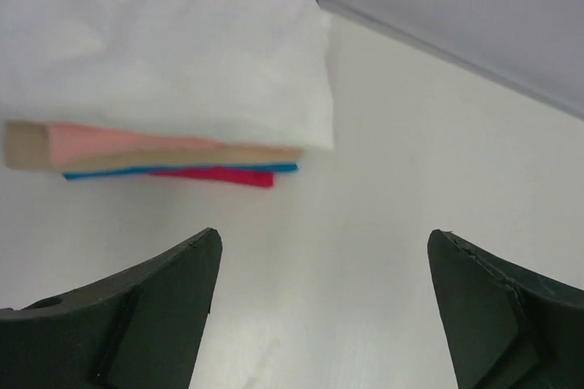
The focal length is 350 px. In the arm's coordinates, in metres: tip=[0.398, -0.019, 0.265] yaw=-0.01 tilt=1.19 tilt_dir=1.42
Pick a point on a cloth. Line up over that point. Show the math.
Cloth: at (27, 150)
Spot straight below the gripper: (257, 275)
Error right in the image ≈ -0.194 m
Error up in the image ≈ 0.088 m
Image right, in the arm's axes = (cos(yaw), sin(yaw)) = (cos(-0.01), sin(-0.01)) = (1.000, -0.010)
Image up, in the arm's axes = (-sin(yaw), cos(yaw)) = (0.010, 1.000)
Move = error right × image right + error up × image up = -0.194 × (1.000, -0.010) + 0.088 × (0.010, 1.000) = (-0.193, 0.090) m
New position = tip + move = (0.398, -0.019) + (-0.193, 0.090) = (0.205, 0.071) m
Distance to move = √((-0.193)² + 0.090²) = 0.213 m
Lined up to begin with (within 0.02 m)? 0.213 ≥ 0.02, so no
